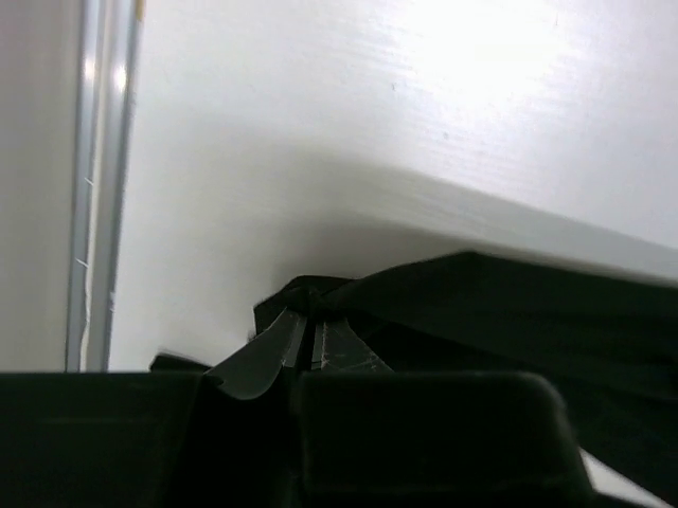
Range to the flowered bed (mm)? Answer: Not in frame
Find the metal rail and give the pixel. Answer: <96, 191>
